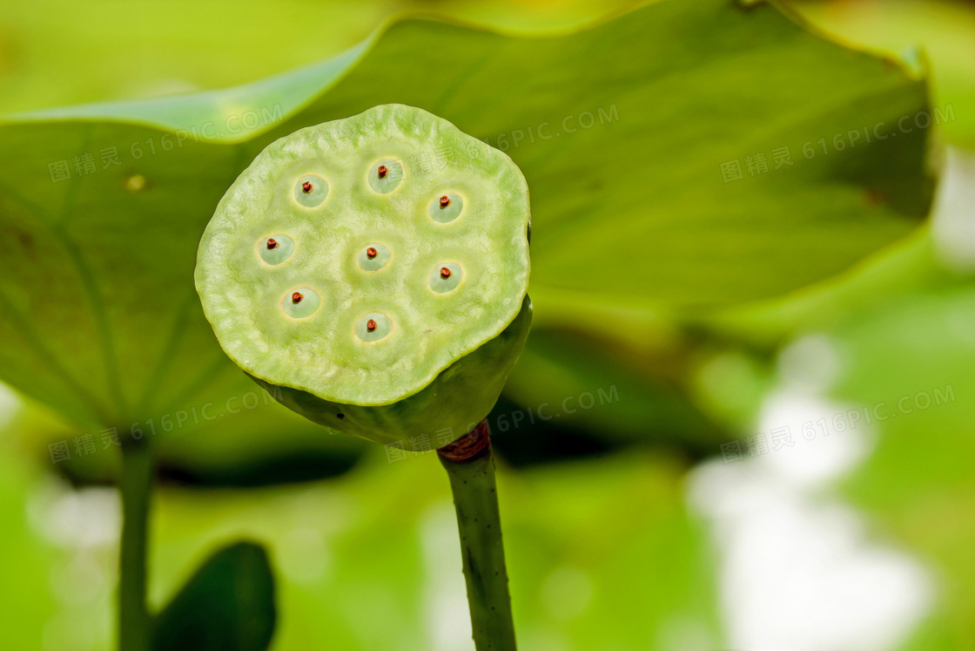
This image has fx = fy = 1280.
is the lotus seed pod thinner than 1.5 inches across
a. No b. Yes
a.
How far back from the lens is the lotus seed pod?
a. 26 inches b. 10 inches c. 6 inches d. 16 inches
b.
